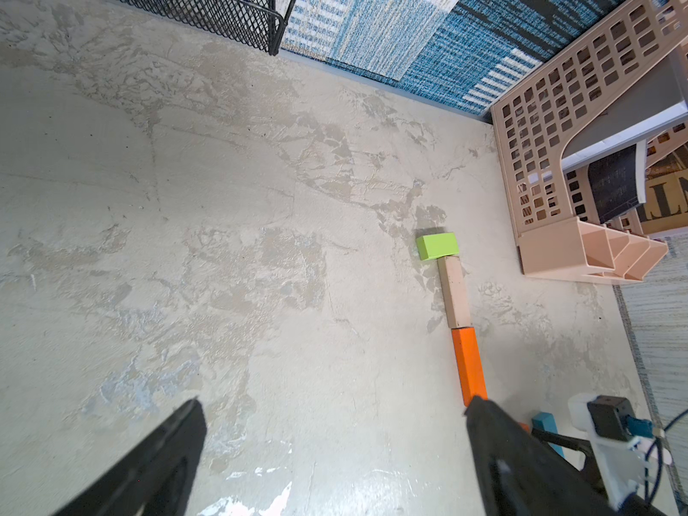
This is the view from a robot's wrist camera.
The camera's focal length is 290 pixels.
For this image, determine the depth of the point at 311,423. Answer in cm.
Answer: 27.8
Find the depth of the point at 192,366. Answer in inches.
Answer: 9.7
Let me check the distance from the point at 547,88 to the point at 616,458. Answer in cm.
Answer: 48.2
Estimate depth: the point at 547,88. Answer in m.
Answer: 0.459
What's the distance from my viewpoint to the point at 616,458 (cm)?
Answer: 29.9
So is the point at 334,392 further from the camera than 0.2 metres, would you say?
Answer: Yes
